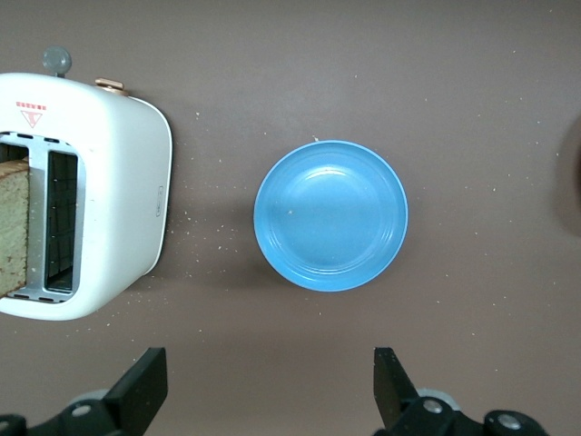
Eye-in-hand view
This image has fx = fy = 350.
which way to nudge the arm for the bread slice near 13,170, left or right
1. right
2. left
2

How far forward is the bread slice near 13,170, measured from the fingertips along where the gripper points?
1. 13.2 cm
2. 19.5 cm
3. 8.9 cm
1

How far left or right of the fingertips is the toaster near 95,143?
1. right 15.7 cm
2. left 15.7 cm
2

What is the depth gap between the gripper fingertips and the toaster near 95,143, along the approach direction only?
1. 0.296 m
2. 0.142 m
2

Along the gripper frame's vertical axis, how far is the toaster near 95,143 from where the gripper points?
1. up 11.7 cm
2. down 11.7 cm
1

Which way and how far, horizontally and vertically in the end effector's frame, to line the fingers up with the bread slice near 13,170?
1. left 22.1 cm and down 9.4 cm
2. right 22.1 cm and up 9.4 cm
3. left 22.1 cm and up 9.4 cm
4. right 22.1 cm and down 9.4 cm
3

